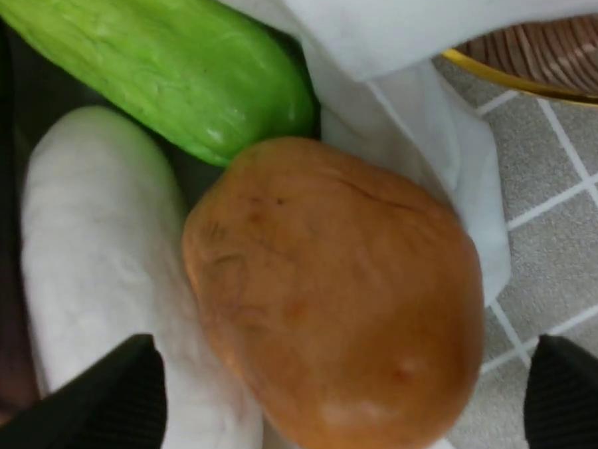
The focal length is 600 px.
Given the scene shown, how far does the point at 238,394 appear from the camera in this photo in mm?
155

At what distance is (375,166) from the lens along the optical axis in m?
0.139

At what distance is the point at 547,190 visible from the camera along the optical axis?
201mm

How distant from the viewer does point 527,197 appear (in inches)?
7.96

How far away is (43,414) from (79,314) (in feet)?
0.221

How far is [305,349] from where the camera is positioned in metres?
0.117

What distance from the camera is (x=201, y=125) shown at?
16.4 cm

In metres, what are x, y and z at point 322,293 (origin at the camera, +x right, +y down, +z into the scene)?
(0.005, 0.014, 0.119)

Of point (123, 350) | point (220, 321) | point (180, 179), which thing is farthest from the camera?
point (180, 179)

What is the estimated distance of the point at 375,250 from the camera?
0.392 feet

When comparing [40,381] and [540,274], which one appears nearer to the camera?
[40,381]

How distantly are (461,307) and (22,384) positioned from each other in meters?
0.109

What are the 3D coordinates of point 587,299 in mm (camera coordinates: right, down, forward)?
(99, 25, 200)

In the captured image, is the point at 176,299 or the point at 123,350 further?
the point at 176,299

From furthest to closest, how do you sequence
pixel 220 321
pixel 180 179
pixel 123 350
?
pixel 180 179
pixel 220 321
pixel 123 350

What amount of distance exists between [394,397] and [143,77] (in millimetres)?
110

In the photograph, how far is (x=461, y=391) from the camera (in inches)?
4.67

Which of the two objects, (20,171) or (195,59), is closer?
(195,59)

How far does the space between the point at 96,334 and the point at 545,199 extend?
14.8 cm

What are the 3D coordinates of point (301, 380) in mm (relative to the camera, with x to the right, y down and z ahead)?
(0, 31, 117)

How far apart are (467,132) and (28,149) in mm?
141

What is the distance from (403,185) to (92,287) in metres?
0.082

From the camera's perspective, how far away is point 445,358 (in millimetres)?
115
